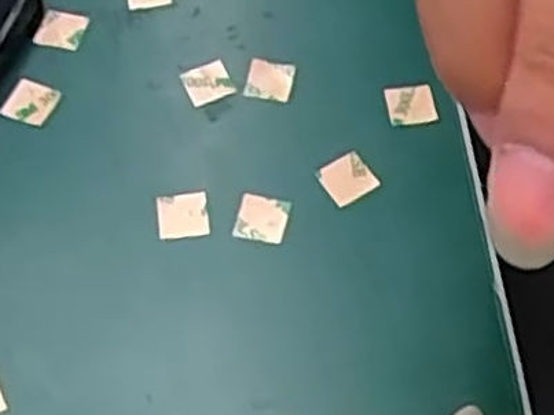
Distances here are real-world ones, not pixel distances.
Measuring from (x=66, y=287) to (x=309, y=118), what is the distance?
93 millimetres

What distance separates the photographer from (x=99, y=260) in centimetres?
29.8

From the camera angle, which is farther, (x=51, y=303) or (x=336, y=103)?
(x=336, y=103)

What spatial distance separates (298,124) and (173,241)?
5.7 cm

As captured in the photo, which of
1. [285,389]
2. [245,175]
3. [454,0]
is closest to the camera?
[454,0]

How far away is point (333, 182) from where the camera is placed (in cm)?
30.5

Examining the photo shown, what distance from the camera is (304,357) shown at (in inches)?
10.86

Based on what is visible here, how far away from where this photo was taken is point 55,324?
0.286 meters

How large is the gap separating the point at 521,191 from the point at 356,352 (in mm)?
157

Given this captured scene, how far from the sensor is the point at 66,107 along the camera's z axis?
1.063 feet

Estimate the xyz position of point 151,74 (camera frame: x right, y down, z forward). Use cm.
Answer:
(-4.2, -4.5, 32.7)

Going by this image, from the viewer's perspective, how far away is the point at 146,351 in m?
0.279

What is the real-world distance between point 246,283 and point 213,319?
15mm

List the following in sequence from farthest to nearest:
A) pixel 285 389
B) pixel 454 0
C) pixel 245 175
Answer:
pixel 245 175 → pixel 285 389 → pixel 454 0

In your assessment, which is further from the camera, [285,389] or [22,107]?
[22,107]

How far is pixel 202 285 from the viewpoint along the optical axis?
28.8 centimetres

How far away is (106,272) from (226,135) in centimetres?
5.9

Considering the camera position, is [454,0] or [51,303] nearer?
[454,0]

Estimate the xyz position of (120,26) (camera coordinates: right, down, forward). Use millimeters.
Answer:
(-54, -63, 339)

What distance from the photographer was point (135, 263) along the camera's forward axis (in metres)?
0.296

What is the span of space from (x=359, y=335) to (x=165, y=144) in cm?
8.9

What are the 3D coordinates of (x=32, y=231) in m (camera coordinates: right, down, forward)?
(-0.075, 0.007, 0.301)

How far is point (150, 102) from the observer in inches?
12.71
